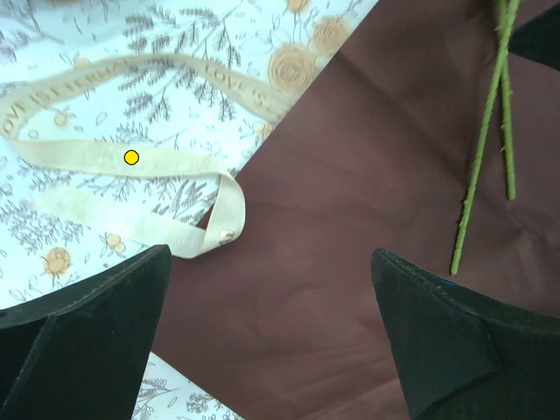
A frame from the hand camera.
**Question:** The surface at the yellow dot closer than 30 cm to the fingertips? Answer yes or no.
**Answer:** yes

